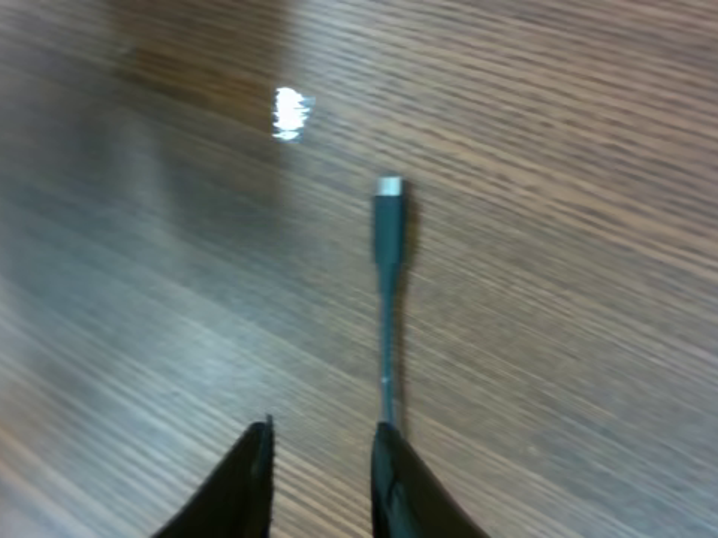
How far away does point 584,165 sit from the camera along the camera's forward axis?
0.499 ft

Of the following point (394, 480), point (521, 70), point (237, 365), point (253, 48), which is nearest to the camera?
point (394, 480)

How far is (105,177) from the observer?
0.21 m

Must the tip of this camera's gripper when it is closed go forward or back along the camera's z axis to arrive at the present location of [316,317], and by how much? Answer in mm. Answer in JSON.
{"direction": "forward", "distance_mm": 95}

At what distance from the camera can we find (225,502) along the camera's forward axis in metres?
0.06

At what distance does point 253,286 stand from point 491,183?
99 mm

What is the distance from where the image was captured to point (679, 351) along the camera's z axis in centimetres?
15.4

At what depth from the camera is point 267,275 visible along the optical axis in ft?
0.63

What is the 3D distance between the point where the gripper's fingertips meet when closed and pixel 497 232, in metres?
0.10

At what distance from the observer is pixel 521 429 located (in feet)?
0.57

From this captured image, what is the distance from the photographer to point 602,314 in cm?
15.9

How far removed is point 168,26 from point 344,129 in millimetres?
86

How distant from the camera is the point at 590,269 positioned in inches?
6.19

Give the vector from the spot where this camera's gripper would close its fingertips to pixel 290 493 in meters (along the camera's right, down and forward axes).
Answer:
(-0.023, 0.064, 0.116)

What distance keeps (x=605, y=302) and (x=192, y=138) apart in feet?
0.53

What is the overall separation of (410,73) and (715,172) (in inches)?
3.66

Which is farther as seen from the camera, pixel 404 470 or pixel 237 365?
pixel 237 365

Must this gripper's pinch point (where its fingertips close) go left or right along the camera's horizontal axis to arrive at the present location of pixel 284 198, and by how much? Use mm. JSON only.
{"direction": "left", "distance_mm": 21}

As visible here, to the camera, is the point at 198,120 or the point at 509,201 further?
the point at 198,120

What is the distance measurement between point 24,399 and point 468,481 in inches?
9.45

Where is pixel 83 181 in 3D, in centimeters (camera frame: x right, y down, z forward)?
(-12.8, -4.1, 21.4)

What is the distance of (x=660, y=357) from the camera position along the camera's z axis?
15.6 centimetres

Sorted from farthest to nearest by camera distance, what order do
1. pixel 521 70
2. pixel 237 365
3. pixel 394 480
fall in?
pixel 237 365, pixel 521 70, pixel 394 480

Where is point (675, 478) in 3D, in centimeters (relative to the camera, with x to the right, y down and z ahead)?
(10.0, 6.7, 16.1)

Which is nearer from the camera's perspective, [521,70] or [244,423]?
[521,70]

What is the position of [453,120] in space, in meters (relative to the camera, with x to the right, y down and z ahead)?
(0.031, -0.049, 0.161)

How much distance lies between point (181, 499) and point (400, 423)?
0.410ft
